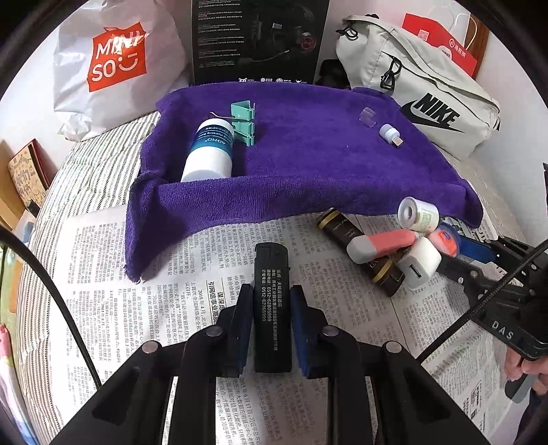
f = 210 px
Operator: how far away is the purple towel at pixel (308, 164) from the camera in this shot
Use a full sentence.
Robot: The purple towel at pixel (308, 164) has a depth from the camera of 0.188 m.
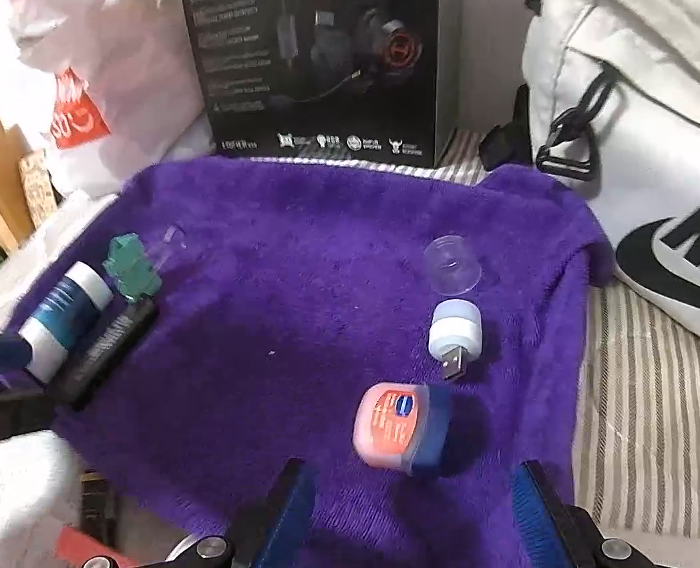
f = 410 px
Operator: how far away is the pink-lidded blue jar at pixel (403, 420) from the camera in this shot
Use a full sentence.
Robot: The pink-lidded blue jar at pixel (403, 420) has a depth from the camera of 0.142 m.
